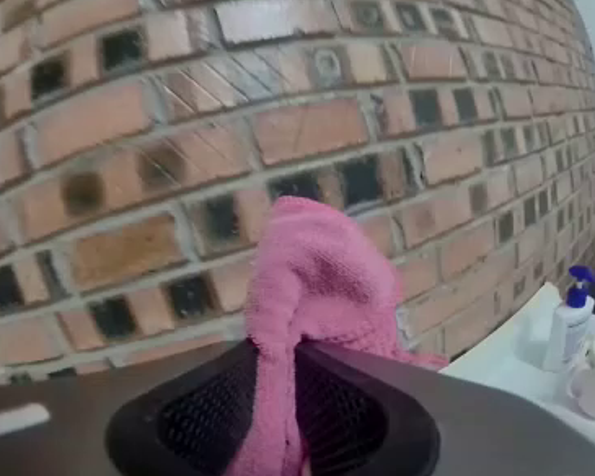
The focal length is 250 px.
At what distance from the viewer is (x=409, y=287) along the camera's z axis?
0.267 meters

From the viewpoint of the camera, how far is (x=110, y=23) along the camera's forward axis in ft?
0.453

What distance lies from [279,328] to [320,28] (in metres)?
0.259

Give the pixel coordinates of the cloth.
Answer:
[321, 277]

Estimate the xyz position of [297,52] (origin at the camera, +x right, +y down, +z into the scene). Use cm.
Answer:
(0.2, -16.9, 19.2)

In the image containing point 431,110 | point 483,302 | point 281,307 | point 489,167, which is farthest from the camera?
point 483,302

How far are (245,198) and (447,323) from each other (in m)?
0.304

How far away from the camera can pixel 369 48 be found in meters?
0.210

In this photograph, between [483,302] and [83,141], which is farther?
[483,302]

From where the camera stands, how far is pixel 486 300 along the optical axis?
12.58 inches

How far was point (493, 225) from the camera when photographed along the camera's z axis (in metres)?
0.298

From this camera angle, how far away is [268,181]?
203mm

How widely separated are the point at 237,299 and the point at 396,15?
352 millimetres

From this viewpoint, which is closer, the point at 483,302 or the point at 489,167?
the point at 489,167

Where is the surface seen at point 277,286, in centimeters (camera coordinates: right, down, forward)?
(-0.8, 2.0, 10.2)

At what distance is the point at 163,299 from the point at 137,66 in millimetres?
203

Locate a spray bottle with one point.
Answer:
[568,320]

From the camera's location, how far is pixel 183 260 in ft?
0.636

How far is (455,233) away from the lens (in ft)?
0.904
